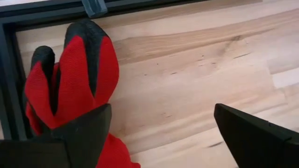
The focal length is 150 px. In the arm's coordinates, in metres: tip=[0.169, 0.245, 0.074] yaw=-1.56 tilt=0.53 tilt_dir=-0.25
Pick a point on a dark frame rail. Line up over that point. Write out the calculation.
Dark frame rail: at (9, 94)
Where the gripper would land: (149, 111)
Error right in the picture ≈ -0.150 m
Error up in the picture ≈ 0.018 m
Picture right, in the arm's axes = (cos(yaw), sin(yaw)) = (cos(-1.56), sin(-1.56)) = (0.011, -1.000)
Picture up, in the arm's axes = (-sin(yaw), cos(yaw)) = (1.000, 0.011)
Move = error right × picture right + error up × picture up = -0.150 × (0.011, -1.000) + 0.018 × (1.000, 0.011) = (0.016, 0.150) m
Target = tip + move = (0.169, 0.245) + (0.016, 0.150) = (0.185, 0.395) m
Length of the move = √(0.016² + 0.150²) = 0.151 m
Lined up already (within 0.02 m)? 0.151 ≥ 0.02, so no
